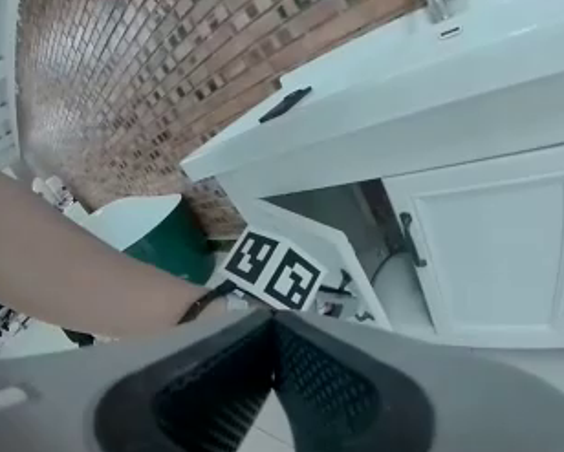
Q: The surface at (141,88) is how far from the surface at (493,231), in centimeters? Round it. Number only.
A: 147
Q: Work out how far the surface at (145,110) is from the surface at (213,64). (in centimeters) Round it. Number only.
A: 60
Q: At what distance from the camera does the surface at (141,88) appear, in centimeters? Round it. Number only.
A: 117
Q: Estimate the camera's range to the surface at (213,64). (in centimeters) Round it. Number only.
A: 90
